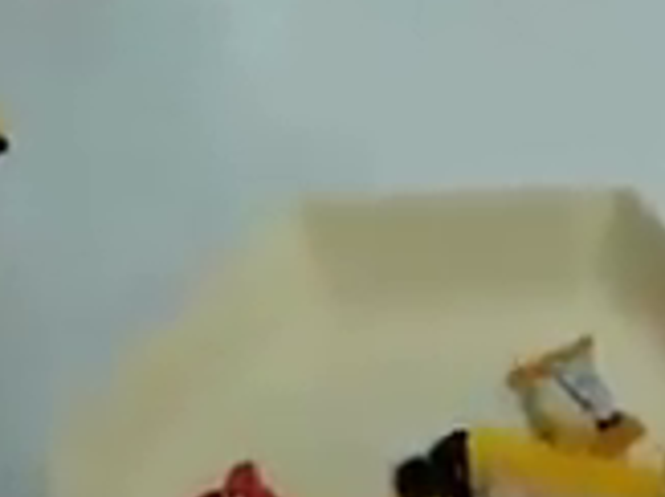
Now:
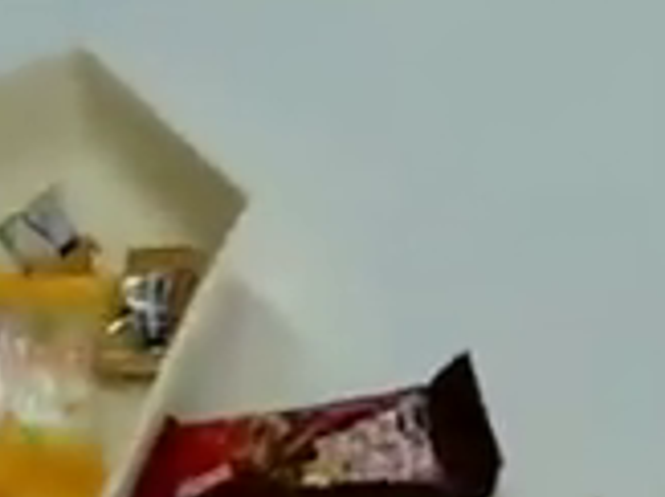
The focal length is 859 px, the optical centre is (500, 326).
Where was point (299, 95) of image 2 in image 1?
out of view
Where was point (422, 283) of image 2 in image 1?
out of view
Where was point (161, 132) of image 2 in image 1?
out of view
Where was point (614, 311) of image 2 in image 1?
out of view
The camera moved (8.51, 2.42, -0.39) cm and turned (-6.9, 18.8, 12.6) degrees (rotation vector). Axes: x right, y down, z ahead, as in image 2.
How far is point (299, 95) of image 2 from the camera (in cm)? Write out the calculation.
In image 1: out of view, so can't triangulate
Estimated depth ~ 29.2 cm
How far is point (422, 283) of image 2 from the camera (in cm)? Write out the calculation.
In image 1: out of view, so can't triangulate
Estimated depth ~ 24.4 cm
